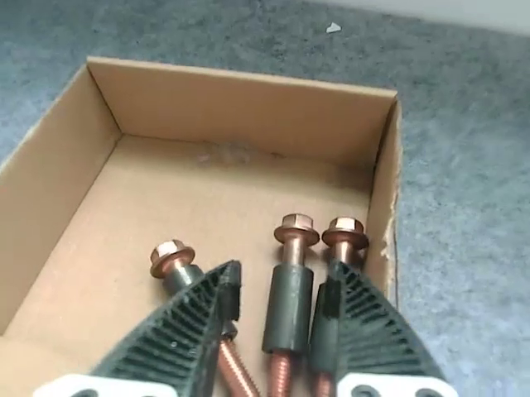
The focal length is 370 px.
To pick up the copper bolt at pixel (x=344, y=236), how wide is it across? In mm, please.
approximately 17 mm
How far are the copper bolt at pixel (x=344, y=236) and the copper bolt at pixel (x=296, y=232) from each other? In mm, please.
approximately 21 mm
